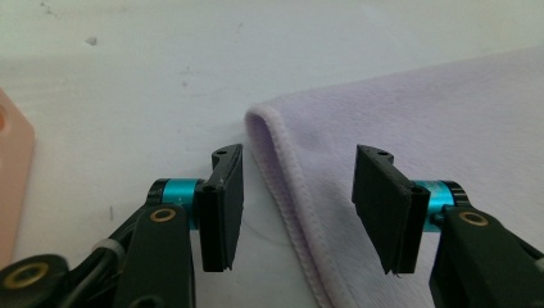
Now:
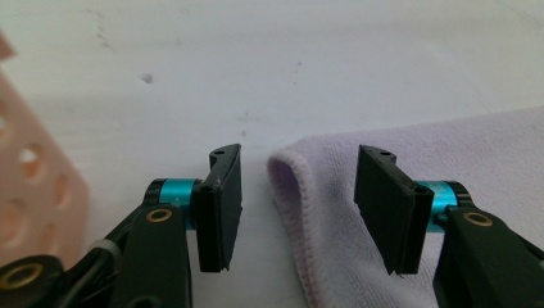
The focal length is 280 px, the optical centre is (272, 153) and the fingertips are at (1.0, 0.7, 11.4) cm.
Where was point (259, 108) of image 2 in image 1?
[201, 63]
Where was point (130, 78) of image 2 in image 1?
[75, 41]
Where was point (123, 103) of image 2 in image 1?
[69, 62]
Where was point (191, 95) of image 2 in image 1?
[136, 54]
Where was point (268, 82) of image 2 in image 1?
[210, 41]
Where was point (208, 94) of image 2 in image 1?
[152, 53]
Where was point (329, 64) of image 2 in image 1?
[269, 25]
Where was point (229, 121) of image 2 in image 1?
[171, 75]
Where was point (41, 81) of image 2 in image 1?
out of view
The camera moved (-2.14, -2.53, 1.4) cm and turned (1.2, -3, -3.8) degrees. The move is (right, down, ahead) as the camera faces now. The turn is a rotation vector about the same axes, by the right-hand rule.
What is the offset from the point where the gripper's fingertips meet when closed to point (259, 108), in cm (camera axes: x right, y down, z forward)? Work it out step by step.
Match in image 1: (201, 63)
Lens distortion: small
Corrected for the turn = (201, 63) rotated by (-1.2, 3, 3.8) degrees = (223, 66)
Disparity in y = 66 − 108 = -42 px
Pixels from centre = 66 − 153 = -87 px
Depth = (focal length × move down − pixels from centre × move ahead) / disparity = (280 × (-2.53) − (-87) × 1.4) / (-42) = (-708.4 − (-121.8)) / (-42) = -586.6 / (-42) = 14.0 cm
Right of the camera = (x − centre x) × depth / focal length = (259 − 272) × 14.0 / 280 = -0.7 cm
Down from the camera = (y − centre y) × depth / focal length = (108 − 153) × 14.0 / 280 = -2.2 cm
Offset = (right, down, depth) − fingertips = (-0.7, -2.2, 14.0) − (1.0, 0.7, 11.4) = (-1.7, -2.9, 2.6) cm
Would closing now pinch that exact spot? no
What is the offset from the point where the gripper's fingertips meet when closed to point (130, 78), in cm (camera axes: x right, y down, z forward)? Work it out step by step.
Match in image 1: (75, 41)
Lens distortion: small
Corrected for the turn = (75, 41) rotated by (-1.2, 3, 3.8) degrees = (105, 40)
Disparity in y = 40 − 78 = -38 px
Pixels from centre = 40 − 153 = -113 px
Depth = (focal length × move down − pixels from centre × move ahead) / disparity = (280 × (-2.53) − (-113) × 1.4) / (-38) = (-708.4 − (-158.2)) / (-38) = -550.2 / (-38) = 14.5 cm
Right of the camera = (x − centre x) × depth / focal length = (130 − 272) × 14.5 / 280 = -7.4 cm
Down from the camera = (y − centre y) × depth / focal length = (78 − 153) × 14.5 / 280 = -3.9 cm
Offset = (right, down, depth) − fingertips = (-7.4, -3.9, 14.5) − (1.0, 0.7, 11.4) = (-8.4, -4.6, 3.1) cm
Would closing now pinch that exact spot? no
